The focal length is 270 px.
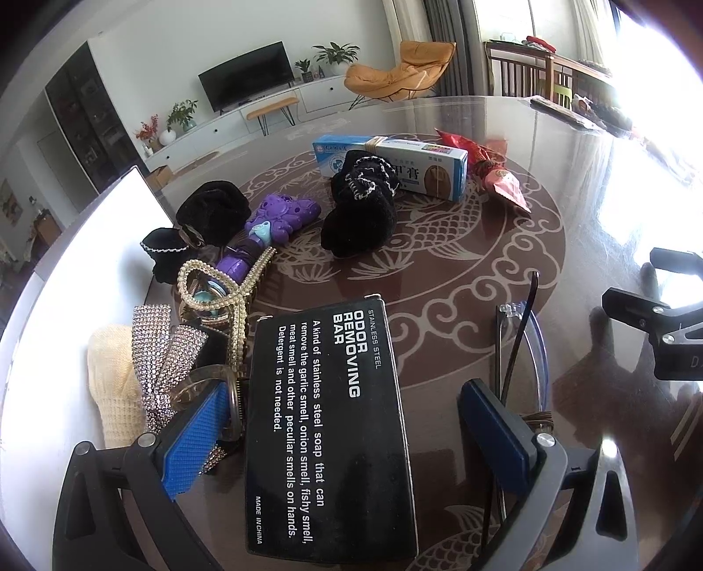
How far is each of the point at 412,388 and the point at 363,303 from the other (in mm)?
49

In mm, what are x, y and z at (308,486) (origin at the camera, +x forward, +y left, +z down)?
(75, 11, 61)

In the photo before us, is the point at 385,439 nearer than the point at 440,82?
Yes

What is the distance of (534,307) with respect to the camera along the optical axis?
0.129m

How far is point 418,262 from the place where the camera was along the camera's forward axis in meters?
0.168

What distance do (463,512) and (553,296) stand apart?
0.428 feet

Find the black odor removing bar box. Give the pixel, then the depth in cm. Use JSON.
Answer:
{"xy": [328, 429], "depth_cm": 8.6}

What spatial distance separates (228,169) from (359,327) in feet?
1.354

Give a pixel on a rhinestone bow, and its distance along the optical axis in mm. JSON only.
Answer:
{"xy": [163, 352], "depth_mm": 108}

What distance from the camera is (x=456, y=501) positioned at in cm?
8.7

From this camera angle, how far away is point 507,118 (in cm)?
31.5

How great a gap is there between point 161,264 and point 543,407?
0.939ft

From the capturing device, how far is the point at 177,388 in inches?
4.17

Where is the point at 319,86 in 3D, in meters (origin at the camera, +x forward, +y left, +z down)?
(1.915, 0.218, -2.039)

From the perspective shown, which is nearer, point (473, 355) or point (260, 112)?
point (473, 355)

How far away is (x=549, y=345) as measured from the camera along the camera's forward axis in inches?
4.50

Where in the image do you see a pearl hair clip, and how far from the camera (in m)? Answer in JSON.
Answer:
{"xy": [220, 298], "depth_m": 0.146}

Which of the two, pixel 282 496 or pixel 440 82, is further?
pixel 440 82

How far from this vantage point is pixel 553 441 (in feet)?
0.184

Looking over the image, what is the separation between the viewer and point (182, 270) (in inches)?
5.26
